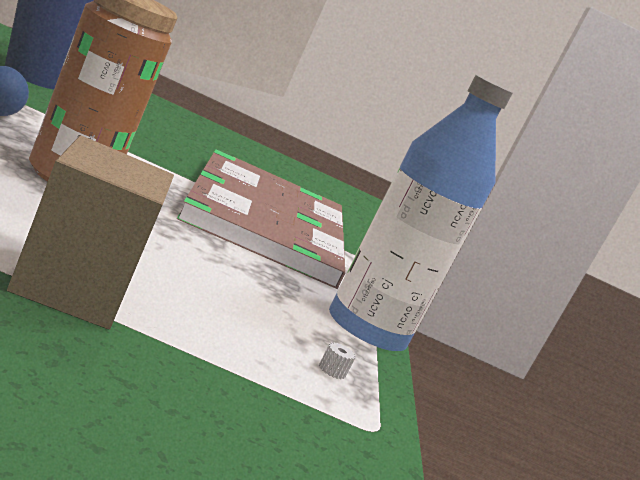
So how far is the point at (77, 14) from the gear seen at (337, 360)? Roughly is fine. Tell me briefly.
I'd say 50 centimeters.
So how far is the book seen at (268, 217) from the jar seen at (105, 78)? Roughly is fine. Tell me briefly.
I'd say 20 centimeters.
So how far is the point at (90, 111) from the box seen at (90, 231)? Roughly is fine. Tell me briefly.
I'd say 19 centimeters.
